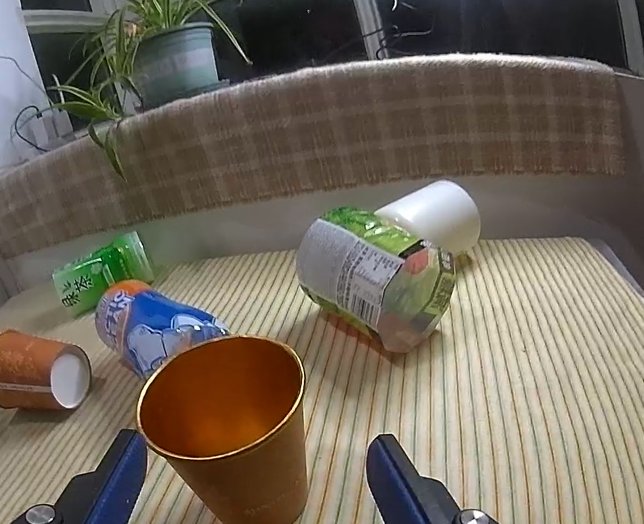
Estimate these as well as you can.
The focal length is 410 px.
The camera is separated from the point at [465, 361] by 26.4 cm.
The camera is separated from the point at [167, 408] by 16.6 cm.
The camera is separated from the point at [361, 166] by 43.4 cm.
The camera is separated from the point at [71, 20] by 76.9 cm.
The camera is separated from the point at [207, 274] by 44.6 cm.
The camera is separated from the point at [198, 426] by 18.2 cm.
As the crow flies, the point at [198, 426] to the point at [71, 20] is 109.7 cm.
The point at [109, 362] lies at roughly 31.7 cm from the camera.
